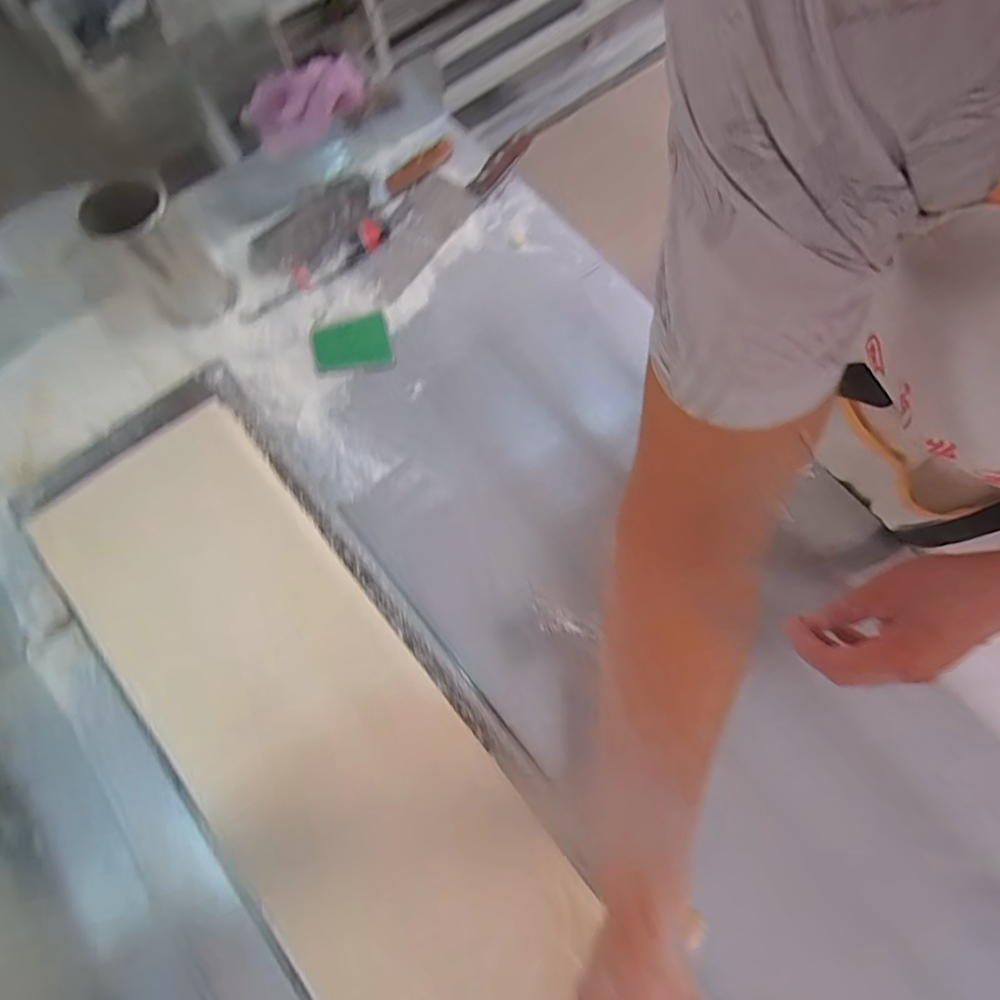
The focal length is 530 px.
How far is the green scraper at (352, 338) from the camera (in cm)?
65.4
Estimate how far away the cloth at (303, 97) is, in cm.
65.5
